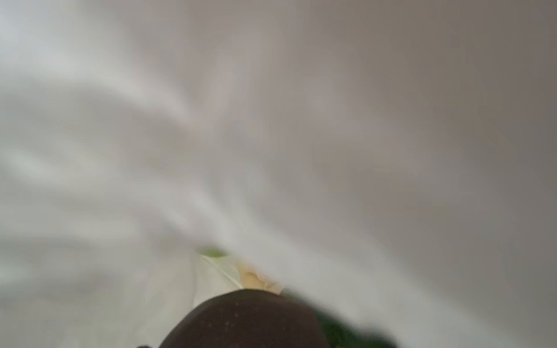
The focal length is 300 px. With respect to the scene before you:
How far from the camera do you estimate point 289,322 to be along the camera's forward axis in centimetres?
8.6

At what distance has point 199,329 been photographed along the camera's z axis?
0.264 ft

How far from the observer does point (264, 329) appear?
8.3 cm

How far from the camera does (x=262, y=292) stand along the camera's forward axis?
0.093 m
